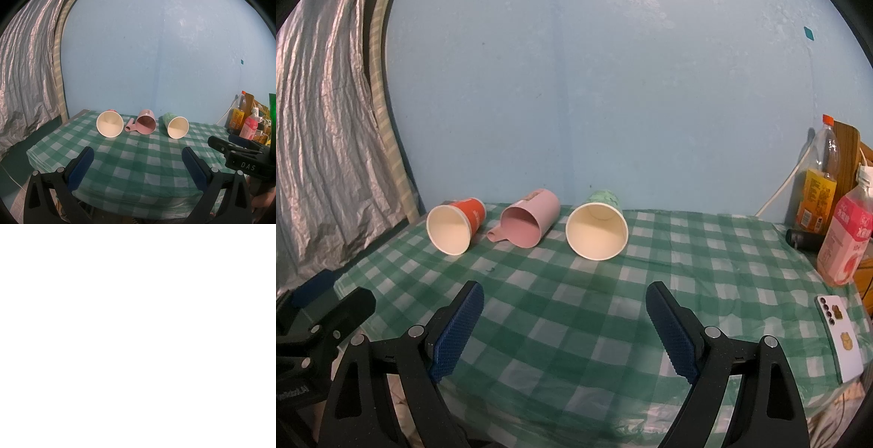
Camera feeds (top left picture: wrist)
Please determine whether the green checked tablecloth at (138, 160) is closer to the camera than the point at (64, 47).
yes
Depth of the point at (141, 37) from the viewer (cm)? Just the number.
39.4
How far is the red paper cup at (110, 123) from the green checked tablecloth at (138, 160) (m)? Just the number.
0.172
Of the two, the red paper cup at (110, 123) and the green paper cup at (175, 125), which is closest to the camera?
red paper cup
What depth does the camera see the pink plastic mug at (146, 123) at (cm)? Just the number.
41.3
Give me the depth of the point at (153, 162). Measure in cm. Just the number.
25.4
